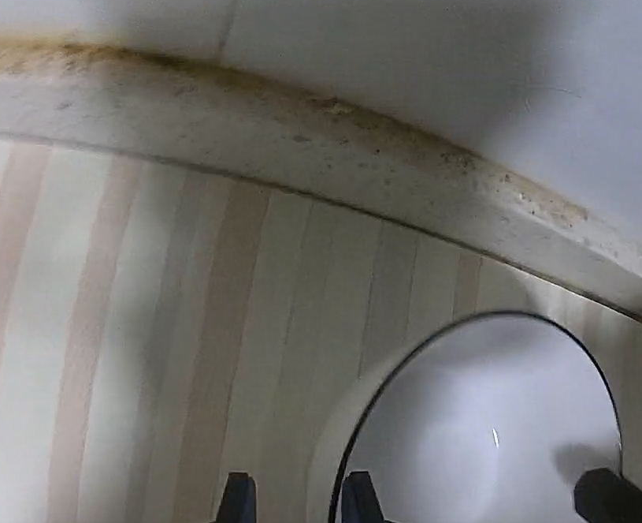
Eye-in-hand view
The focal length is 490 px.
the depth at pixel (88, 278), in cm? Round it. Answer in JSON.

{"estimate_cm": 16}

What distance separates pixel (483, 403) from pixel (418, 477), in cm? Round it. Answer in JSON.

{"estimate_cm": 3}

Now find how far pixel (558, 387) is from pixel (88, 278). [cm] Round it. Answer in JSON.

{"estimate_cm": 17}

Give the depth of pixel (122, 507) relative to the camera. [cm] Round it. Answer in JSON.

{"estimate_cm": 15}

